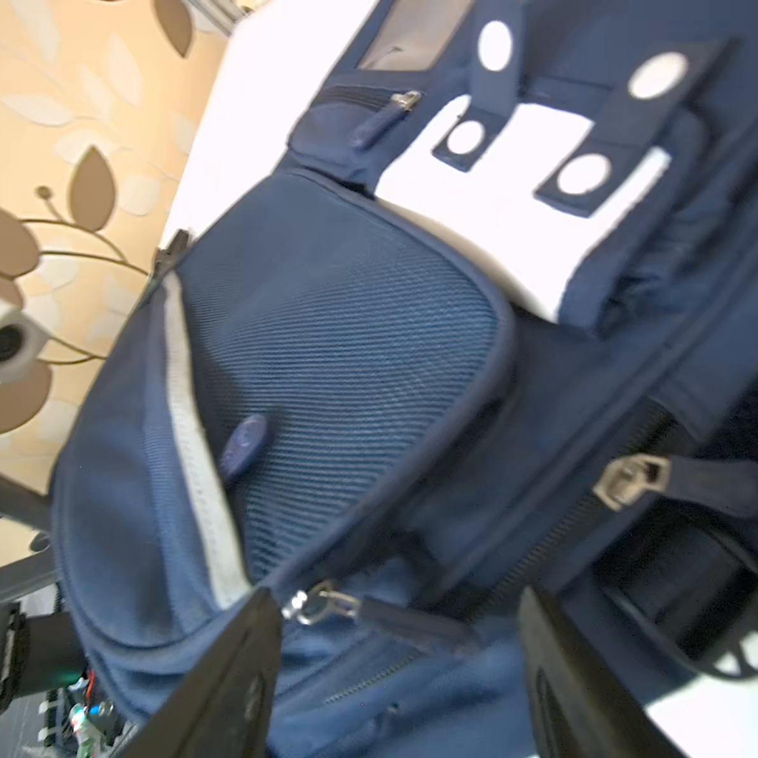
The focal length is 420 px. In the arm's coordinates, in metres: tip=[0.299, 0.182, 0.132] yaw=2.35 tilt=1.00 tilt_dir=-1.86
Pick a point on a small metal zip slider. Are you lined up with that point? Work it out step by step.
Small metal zip slider: pixel (404, 101)
Where the gripper would land if lowered straight down: (426, 603)
Gap right in the picture ~ -0.021 m
Gap up in the picture ~ 0.202 m
Picture right, in the arm's axes = (cos(yaw), sin(yaw)) = (cos(2.35), sin(2.35)) = (-0.703, 0.711)
Picture up, in the arm's axes = (-sin(yaw), cos(yaw)) = (-0.711, -0.703)
Move = gap right * picture right + gap up * picture up = -0.021 * (-0.703, 0.711) + 0.202 * (-0.711, -0.703) = (-0.129, -0.157) m
Goal = tip + move = (0.299, 0.182) + (-0.129, -0.157) = (0.170, 0.025) m
Length of the move = sqrt((-0.129)**2 + (-0.157)**2) = 0.203 m
Lined up (within 0.02 m)? 0.203 >= 0.02, so no
